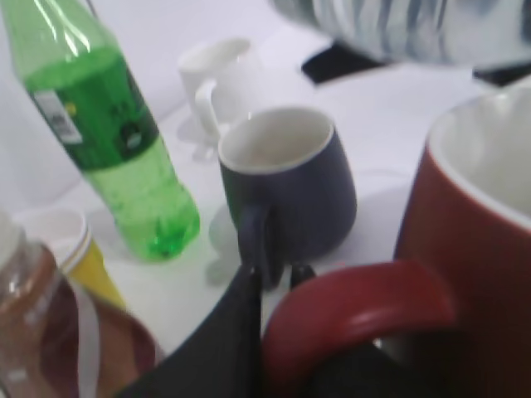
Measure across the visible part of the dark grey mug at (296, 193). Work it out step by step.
Real span: about 8.5 cm
Edge pixels: (229, 209), (352, 180)
Span in pixels = sqrt((352 - 229)^2 + (209 - 180)^2) = 126 px
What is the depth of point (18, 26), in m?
0.22
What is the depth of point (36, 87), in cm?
23.1
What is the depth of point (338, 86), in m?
0.48
